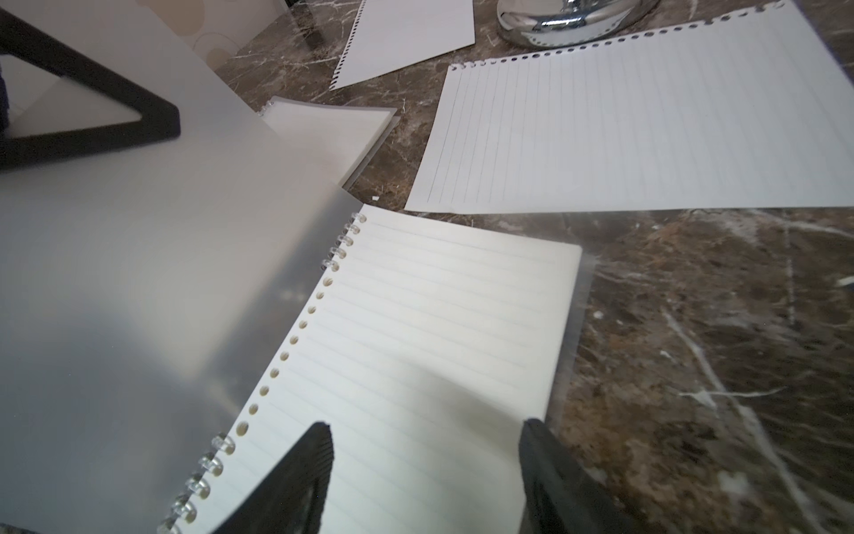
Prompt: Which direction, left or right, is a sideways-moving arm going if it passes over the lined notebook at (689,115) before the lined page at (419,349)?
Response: Left

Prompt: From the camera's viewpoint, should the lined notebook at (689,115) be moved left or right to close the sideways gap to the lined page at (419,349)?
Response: Left

